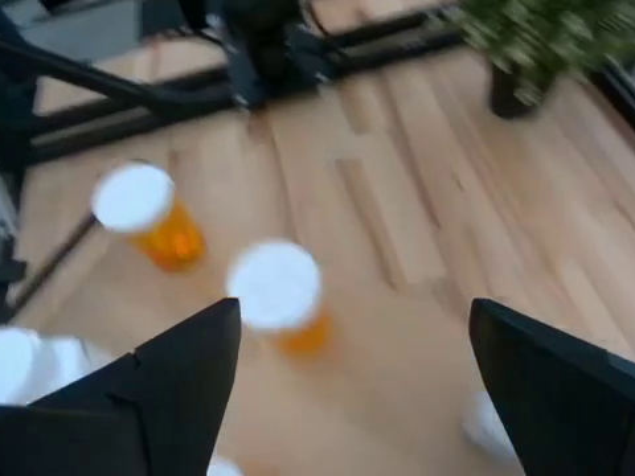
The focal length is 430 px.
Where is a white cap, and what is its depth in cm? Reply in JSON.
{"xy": [132, 192], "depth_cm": 24.5}
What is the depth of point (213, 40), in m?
0.64
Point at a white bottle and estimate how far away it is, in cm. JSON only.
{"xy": [15, 365], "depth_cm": 18.6}
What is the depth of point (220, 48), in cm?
63.7
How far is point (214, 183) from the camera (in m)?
0.52
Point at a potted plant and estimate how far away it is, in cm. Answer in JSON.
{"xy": [544, 39], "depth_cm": 36.3}
